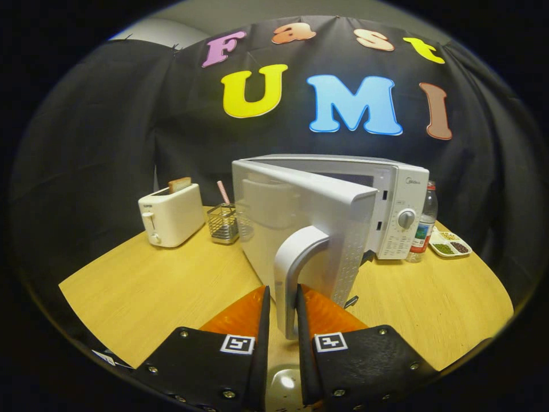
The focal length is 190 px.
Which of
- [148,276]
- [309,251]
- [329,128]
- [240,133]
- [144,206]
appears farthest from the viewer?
[240,133]

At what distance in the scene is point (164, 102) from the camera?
2.414ft

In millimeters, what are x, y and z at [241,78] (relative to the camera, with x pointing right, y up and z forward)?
(-157, 657, 638)

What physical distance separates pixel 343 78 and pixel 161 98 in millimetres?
925

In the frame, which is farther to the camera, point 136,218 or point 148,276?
point 136,218

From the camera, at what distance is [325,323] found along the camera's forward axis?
0.081 metres

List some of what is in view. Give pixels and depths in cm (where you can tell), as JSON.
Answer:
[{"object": "white microwave", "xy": [397, 206], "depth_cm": 29.7}, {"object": "wire basket", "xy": [223, 224]}, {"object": "curved grey door handle", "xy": [295, 269], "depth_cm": 11.8}, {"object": "plastic bottle", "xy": [425, 226], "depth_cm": 30.5}, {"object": "wooden table", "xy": [152, 291], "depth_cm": 29.8}, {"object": "white toaster", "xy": [171, 214], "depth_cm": 45.4}]

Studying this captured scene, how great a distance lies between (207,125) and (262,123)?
0.271 meters

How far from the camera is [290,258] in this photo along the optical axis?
12.0 centimetres

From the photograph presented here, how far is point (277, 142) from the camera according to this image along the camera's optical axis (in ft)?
2.262

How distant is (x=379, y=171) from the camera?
0.979 ft

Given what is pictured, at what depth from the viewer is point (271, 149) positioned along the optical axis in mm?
705

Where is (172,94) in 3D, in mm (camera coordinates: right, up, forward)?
(-557, 701, 723)

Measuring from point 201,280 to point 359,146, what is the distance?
0.667 metres

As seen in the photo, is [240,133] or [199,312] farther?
[240,133]

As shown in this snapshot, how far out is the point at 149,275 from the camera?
0.348 m

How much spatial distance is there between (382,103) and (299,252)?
2.310 feet

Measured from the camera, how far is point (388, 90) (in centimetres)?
46.5
